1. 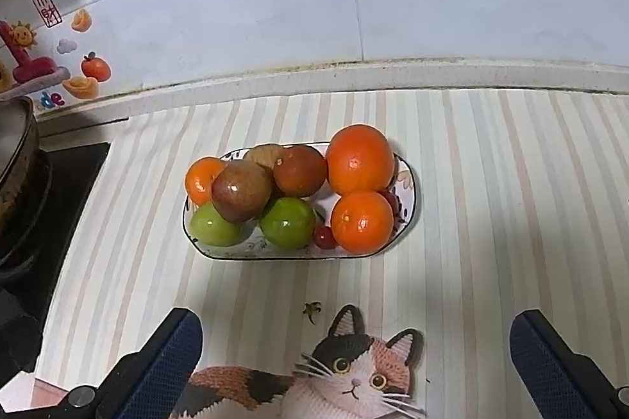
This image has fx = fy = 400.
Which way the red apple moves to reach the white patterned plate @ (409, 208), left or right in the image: right.
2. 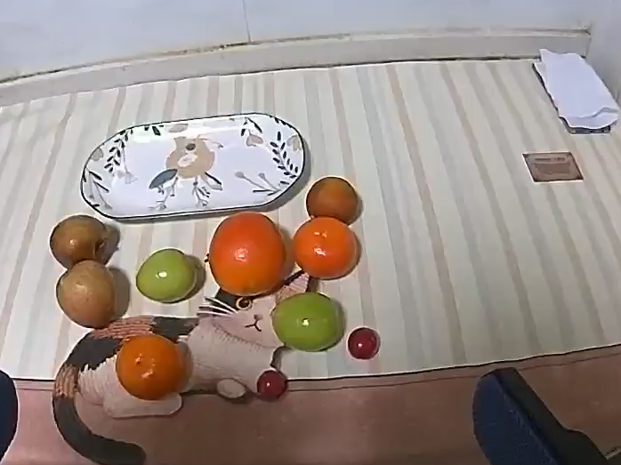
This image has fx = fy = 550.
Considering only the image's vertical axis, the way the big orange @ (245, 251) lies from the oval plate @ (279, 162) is down.
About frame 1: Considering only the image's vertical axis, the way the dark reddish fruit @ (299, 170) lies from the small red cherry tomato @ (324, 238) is up.
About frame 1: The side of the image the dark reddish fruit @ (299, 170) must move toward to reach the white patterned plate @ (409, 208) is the right.
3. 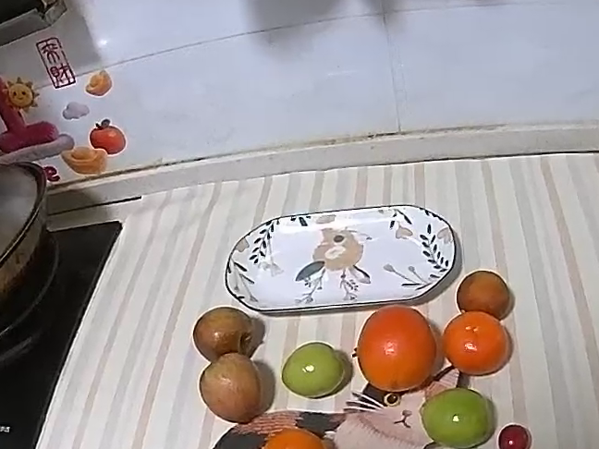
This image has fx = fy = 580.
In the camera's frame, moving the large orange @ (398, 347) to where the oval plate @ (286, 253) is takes 14 centimeters left, 10 centimeters up and 17 centimeters forward.
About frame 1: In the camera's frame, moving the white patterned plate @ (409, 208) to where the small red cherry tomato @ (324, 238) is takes 9 centimeters left, 3 centimeters down and 1 centimeter back.
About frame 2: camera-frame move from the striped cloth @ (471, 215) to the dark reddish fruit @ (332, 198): 16 centimeters left, 2 centimeters up and 1 centimeter back
